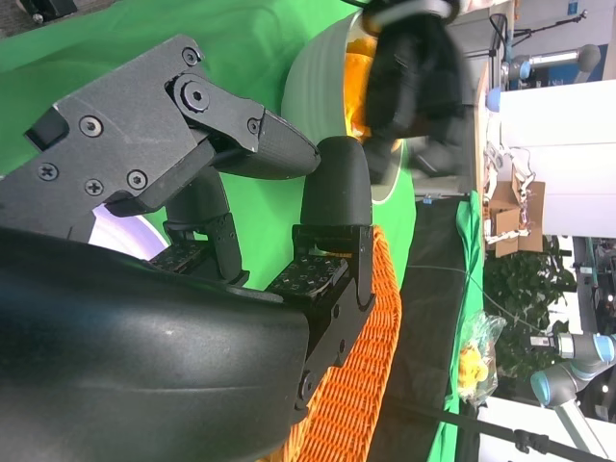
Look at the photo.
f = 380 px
true distance the spot at pixel (54,229) to the spot at pixel (527,45):
4597 millimetres.
depth of the bowl at (314,86):
312 millimetres.
depth reading for the spot at pixel (206,200):
164 millimetres.
the spot at pixel (547,17) z distance from camera:
3528 millimetres.
